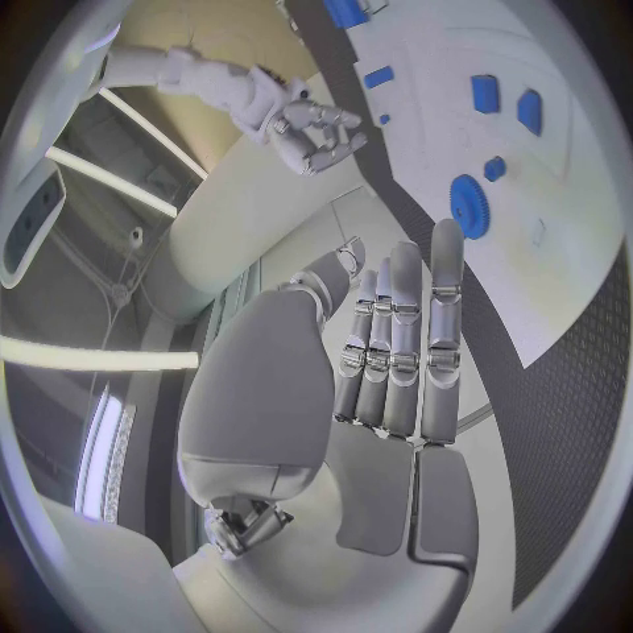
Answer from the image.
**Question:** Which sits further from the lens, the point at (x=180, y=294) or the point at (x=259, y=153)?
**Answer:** It would be the point at (x=180, y=294).

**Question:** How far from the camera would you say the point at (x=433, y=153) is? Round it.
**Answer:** About 17 cm from the camera.

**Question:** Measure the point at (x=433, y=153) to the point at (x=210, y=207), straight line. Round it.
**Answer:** Straight line: 143 cm.

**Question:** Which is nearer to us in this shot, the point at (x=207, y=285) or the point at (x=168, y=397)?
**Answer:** Closer: the point at (x=168, y=397)

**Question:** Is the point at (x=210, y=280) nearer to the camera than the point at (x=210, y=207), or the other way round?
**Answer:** The point at (x=210, y=207), it seems.

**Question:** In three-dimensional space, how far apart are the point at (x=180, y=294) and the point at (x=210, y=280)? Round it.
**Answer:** approx 35 cm

